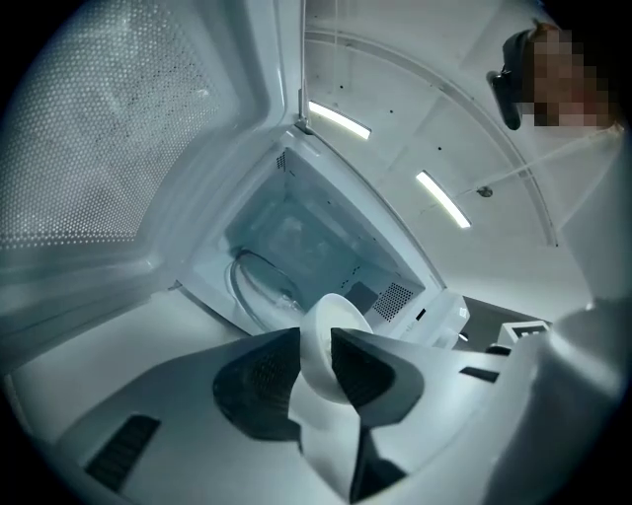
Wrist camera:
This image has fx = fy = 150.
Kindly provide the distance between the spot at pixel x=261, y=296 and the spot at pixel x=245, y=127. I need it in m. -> 0.196
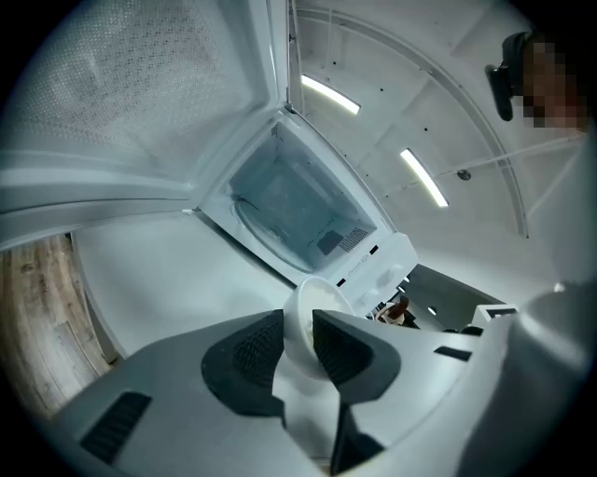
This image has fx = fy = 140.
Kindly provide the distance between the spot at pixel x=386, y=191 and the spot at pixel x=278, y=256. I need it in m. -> 5.107
